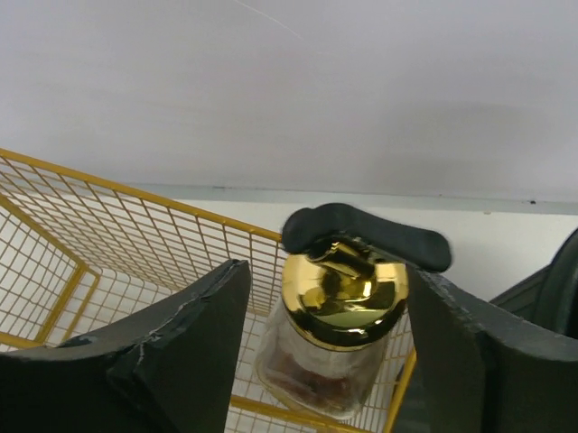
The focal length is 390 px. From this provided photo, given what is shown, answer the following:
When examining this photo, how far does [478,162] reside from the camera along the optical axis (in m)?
0.40

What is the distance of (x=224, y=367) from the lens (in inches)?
4.74

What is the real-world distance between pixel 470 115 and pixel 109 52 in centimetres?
30.0

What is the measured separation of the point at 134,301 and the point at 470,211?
0.39 m

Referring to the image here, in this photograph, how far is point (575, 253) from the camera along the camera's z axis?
148mm

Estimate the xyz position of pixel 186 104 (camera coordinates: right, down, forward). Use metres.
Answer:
(-0.087, -0.096, 0.347)

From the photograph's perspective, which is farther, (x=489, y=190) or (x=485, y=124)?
(x=489, y=190)

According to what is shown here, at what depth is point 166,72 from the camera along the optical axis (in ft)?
1.04

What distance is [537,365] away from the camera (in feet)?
0.16

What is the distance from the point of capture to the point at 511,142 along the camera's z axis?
374mm

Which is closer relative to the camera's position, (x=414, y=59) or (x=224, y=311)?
(x=224, y=311)

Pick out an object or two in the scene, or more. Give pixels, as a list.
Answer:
- gold lid (344, 298)

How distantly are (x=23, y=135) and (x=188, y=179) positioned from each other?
0.500 ft

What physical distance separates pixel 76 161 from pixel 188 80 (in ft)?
0.59

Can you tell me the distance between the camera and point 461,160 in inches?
15.78

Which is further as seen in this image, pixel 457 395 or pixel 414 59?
pixel 414 59

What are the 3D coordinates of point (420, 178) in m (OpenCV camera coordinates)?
(0.150, -0.044, 0.433)

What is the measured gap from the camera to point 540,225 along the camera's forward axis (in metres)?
0.45
